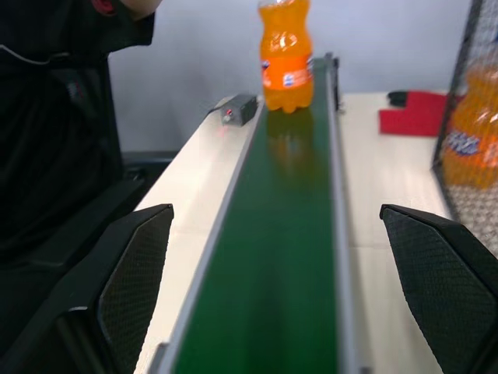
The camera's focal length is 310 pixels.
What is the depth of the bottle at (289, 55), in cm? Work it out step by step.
Real span: about 6.0 cm
Edges: (261, 57), (310, 55)
Span in pixels = sqrt((310 - 261)^2 + (57 - 55)^2) = 49 px
Distance = focal length * real span / span in pixels = 310 * 6.0 / 49 = 38.0 cm
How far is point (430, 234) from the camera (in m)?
0.077
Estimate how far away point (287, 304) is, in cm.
16.4
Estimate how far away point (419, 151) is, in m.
0.398
